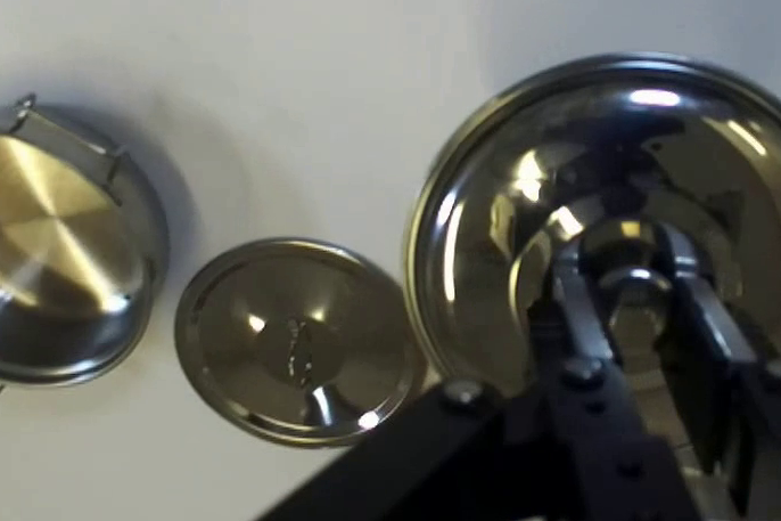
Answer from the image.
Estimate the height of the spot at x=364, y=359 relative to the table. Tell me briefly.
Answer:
It's 0mm up.
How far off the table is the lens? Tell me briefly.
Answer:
It's 259mm up.
